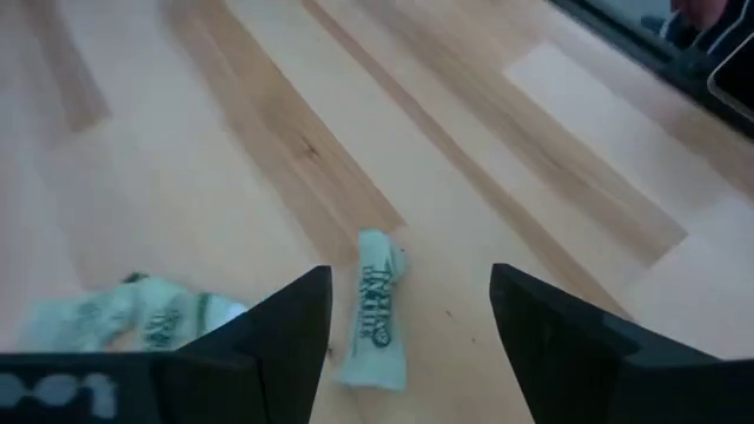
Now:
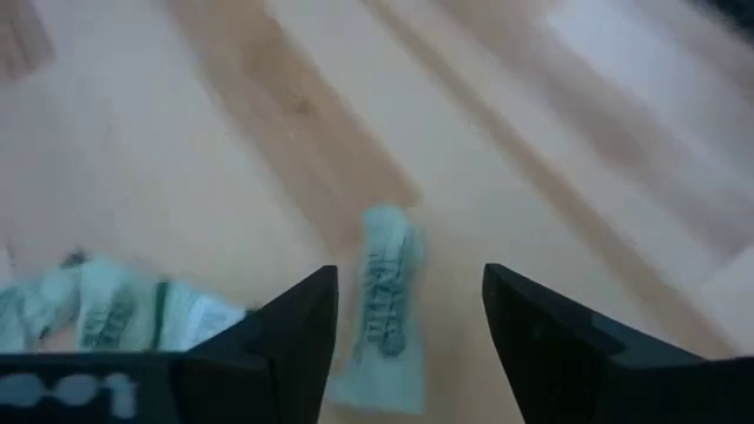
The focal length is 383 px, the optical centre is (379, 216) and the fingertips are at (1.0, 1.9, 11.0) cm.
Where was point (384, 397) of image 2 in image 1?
[376, 379]
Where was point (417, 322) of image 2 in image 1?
[400, 320]
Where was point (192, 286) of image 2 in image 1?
[226, 296]
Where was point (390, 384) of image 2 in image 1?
[381, 369]
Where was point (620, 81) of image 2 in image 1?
[567, 124]
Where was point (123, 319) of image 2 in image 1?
[173, 323]
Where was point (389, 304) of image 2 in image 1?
[378, 306]
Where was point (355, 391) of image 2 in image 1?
[352, 375]
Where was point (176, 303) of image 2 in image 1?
[214, 309]
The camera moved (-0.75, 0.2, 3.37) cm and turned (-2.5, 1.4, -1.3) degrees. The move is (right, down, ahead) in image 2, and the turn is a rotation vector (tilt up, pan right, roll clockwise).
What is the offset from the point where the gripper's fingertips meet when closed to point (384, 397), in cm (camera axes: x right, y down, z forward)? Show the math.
In image 1: (376, 379)
Lens distortion: small
Corrected for the turn = (376, 379) rotated by (2.5, -1.4, 1.3) degrees = (363, 359)
Disparity in y = 359 - 397 = -38 px
Pixels from centre = 359 - 216 = 143 px
Depth = (focal length * move down - pixels from centre * move ahead) / disparity = (383 * 0.2 - 143 * 3.37) / (-38) = (76.6 - 481.91) / (-38) = -405.31 / (-38) = 10.7 cm
Right of the camera = (x - centre x) * depth / focal length = (384 - 379) * 10.7 / 383 = 0.1 cm
Down from the camera = (y - centre y) * depth / focal length = (397 - 216) * 10.7 / 383 = 5.1 cm
Offset = (right, down, depth) - fingertips = (0.1, 5.1, 10.7) - (1.0, 1.9, 11.0) = (-0.9, 3.2, -0.3) cm
If I closed now, would that point be between the fingertips? no
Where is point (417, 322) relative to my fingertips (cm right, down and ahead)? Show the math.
In image 1: (400, 320)
Lens distortion: small
Corrected for the turn = (400, 320) rotated by (2.5, -1.4, 1.3) degrees = (388, 303)
Disparity in x = 388 - 417 = -29 px
Pixels from centre = 388 - 379 = 9 px
Depth = (focal length * move right - pixels from centre * move ahead) / disparity = (383 * (-0.75) - 9 * 3.37) / (-29) = (-287.25 - 30.33) / (-29) = -317.58 / (-29) = 11.0 cm
Right of the camera = (x - centre x) * depth / focal length = (417 - 379) * 11.0 / 383 = 1.1 cm
Down from the camera = (y - centre y) * depth / focal length = (322 - 216) * 11.0 / 383 = 3.0 cm
Offset = (right, down, depth) - fingertips = (1.1, 3.0, 11.0) - (1.0, 1.9, 11.0) = (0.1, 1.1, 0.0) cm
If I closed now, would that point be between the fingertips? maybe
